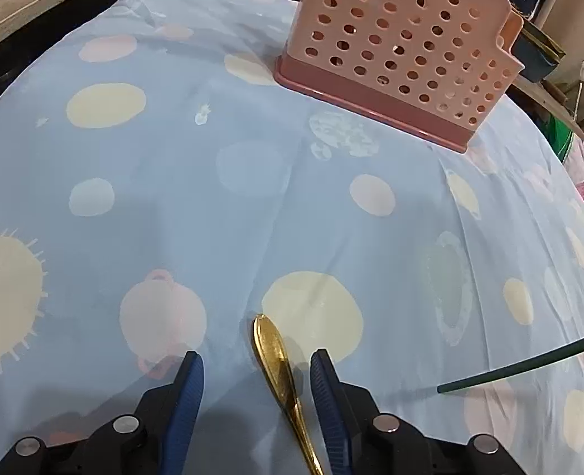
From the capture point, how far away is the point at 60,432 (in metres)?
0.087

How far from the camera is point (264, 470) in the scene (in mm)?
104

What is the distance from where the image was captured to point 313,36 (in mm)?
221

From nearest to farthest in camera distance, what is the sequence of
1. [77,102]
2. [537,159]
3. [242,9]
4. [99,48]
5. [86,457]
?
[86,457] < [77,102] < [99,48] < [242,9] < [537,159]

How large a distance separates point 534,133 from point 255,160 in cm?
53.1

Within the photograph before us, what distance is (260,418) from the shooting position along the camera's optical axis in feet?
0.377

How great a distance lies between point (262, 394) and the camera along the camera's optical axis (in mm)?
120

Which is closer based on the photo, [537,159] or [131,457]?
[131,457]

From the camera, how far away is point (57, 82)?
186 millimetres

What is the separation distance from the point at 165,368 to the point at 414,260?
13.9 centimetres

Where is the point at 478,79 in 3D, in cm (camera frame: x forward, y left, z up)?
(22.8, -15.3, 13.0)

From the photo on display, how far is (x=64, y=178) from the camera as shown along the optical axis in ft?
0.479

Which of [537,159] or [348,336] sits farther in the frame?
[537,159]

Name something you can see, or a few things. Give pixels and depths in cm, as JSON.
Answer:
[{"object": "blue-clothed bench", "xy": [199, 142], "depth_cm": 18.5}, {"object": "pink caddy", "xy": [400, 58], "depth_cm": 22.1}, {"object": "gold spoon", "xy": [289, 393], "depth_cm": 12.4}]

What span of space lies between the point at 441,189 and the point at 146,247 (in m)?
0.198

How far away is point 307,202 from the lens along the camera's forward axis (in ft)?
0.599

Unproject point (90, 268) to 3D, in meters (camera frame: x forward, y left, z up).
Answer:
(0.126, 0.084, -0.012)

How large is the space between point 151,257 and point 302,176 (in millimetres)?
96
